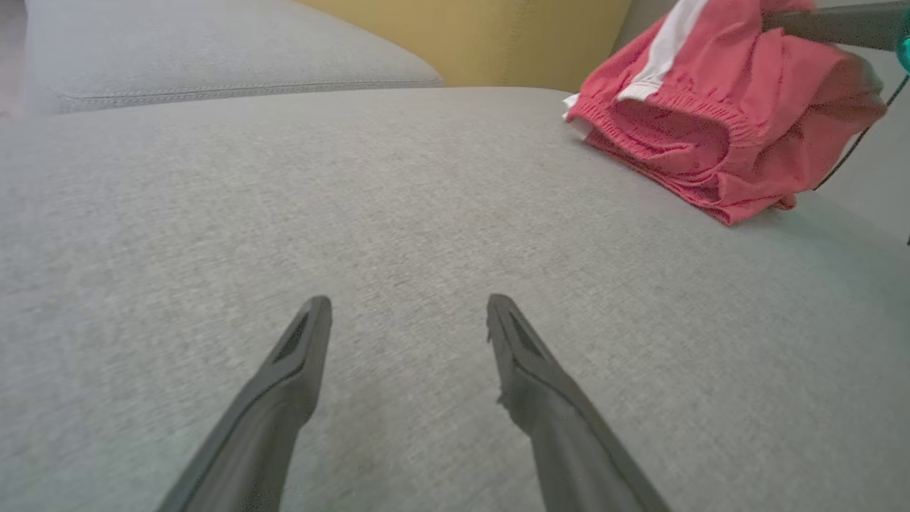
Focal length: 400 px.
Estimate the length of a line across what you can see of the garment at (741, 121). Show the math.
Real size ≈ 15.0 cm
Opposite edges: (656, 22), (800, 191)
Size in the image = √((800 − 656)² + (191 − 22)²) = 222 px
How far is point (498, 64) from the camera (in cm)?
62.3
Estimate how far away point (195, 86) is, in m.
0.42
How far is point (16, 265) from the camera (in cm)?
11.9
